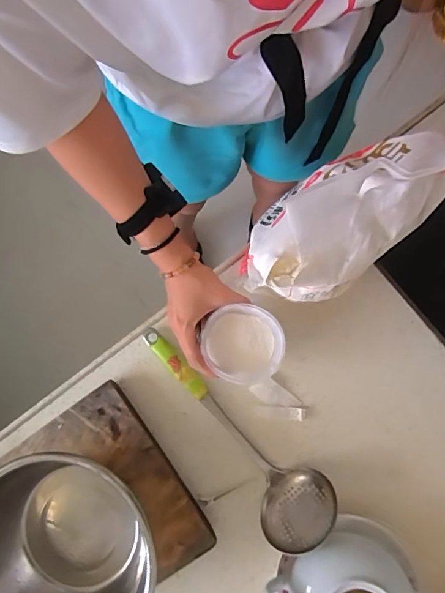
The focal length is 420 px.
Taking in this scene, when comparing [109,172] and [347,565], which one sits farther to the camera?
[347,565]

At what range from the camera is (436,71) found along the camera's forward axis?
1457mm

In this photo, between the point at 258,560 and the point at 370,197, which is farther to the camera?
the point at 258,560

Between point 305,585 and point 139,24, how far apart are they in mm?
604

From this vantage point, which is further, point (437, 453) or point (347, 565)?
point (437, 453)

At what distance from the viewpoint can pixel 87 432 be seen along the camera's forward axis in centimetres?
55.4

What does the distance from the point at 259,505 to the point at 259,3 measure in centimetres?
57.3

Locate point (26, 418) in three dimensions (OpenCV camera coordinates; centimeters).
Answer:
(-29.1, 17.8, 58.7)

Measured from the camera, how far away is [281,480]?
58.6 centimetres

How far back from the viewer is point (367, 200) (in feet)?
1.137

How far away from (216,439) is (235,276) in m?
0.236

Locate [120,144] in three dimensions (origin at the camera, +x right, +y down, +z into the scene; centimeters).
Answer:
(-10.7, -15.7, 41.7)

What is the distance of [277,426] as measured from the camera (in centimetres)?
60.2

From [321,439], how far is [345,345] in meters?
0.135

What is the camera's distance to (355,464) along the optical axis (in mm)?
600

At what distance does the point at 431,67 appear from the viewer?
1458 millimetres

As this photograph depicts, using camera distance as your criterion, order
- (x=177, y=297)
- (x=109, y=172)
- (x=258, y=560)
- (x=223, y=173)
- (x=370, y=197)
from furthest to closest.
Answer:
(x=223, y=173), (x=258, y=560), (x=177, y=297), (x=109, y=172), (x=370, y=197)

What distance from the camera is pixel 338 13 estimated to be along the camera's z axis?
0.347m

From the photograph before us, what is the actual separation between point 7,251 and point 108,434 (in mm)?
1754

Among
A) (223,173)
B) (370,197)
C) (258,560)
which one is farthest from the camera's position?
(223,173)

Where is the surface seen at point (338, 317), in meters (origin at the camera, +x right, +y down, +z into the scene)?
(0.160, 0.030, 0.608)

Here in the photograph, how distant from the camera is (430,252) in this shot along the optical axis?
619 mm
